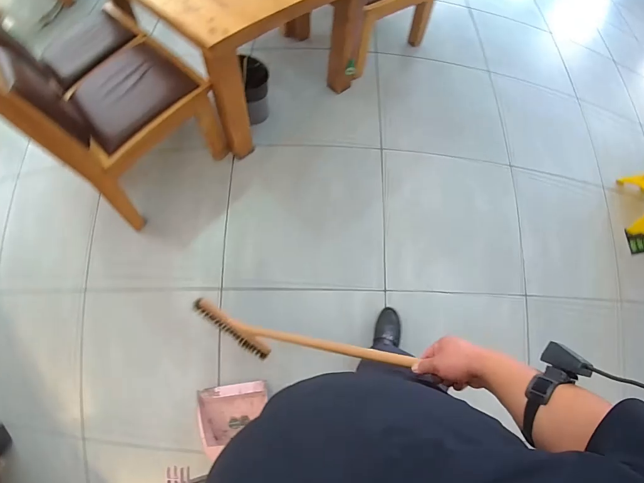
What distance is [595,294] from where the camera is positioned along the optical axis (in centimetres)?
150.3

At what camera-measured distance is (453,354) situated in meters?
0.489

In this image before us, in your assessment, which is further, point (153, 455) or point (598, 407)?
point (153, 455)

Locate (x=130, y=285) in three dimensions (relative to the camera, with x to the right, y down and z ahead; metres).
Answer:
(-0.767, 0.146, 1.401)

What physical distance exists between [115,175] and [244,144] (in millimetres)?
517

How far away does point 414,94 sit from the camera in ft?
5.597

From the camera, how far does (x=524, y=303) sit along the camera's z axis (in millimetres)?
1461

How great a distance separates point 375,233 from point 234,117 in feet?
2.243

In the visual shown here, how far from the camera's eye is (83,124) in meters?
0.987

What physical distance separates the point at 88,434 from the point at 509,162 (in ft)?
7.184

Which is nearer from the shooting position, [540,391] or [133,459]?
[540,391]

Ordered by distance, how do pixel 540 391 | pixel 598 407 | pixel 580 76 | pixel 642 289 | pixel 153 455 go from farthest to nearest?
pixel 580 76 > pixel 642 289 > pixel 153 455 > pixel 540 391 > pixel 598 407

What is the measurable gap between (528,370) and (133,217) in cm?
137.1

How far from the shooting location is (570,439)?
0.304m

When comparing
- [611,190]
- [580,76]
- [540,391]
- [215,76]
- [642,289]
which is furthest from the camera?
[580,76]

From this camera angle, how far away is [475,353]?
1.525 ft

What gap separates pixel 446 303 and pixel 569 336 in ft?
2.154

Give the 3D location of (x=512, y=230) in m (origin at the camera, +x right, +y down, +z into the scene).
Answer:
(0.832, -0.077, 1.557)

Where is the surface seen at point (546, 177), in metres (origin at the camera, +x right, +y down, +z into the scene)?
(1.076, -0.361, 1.645)

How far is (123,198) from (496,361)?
127.1 cm

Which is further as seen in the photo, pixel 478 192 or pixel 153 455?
pixel 478 192

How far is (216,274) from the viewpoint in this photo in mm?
1409

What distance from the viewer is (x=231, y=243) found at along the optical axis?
145.3 cm
